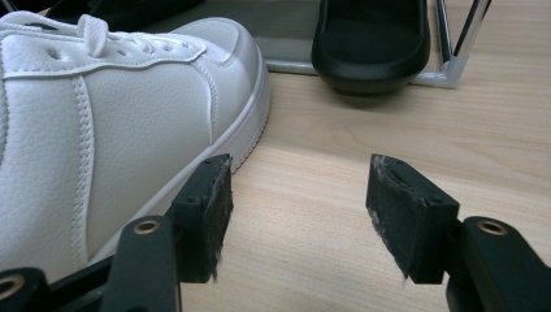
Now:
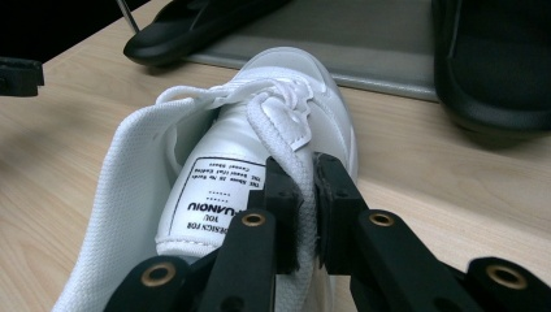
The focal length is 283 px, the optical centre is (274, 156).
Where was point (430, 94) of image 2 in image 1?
[312, 67]
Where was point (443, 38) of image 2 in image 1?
[319, 18]
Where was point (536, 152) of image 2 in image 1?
[395, 107]
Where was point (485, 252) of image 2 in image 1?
[349, 188]
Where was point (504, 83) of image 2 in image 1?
[363, 48]
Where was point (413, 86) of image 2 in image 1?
[298, 62]
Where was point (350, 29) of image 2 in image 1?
[251, 23]
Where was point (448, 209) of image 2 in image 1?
[322, 158]
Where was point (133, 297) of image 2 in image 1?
on the gripper
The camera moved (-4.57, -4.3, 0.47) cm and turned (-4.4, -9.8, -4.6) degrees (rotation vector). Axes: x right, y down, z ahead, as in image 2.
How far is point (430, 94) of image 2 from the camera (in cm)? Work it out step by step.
In image 1: (312, 67)
Lens distortion: small
With the camera's turn undone = (312, 67) rotated by (4.4, 9.8, 4.6) degrees = (373, 44)
Disparity in x = 373 - 430 = -57 px
Pixels from centre = 373 - 274 = 99 px
Depth = (focal length * move right - pixels from centre * move ahead) / disparity = (283 * (-4.57) - 99 * 0.47) / (-57) = (-1293.31 - 46.53) / (-57) = -1339.84 / (-57) = 23.5 cm
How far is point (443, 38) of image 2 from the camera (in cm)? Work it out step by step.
In image 1: (319, 18)
Lens distortion: small
With the camera's turn undone = (319, 18) rotated by (4.4, 9.8, 4.6) degrees = (387, -11)
Disparity in x = 387 - 443 = -56 px
Pixels from centre = 387 - 274 = 113 px
Depth = (focal length * move right - pixels from centre * move ahead) / disparity = (283 * (-4.57) - 113 * 0.47) / (-56) = (-1293.31 - 53.11) / (-56) = -1346.42 / (-56) = 24.0 cm
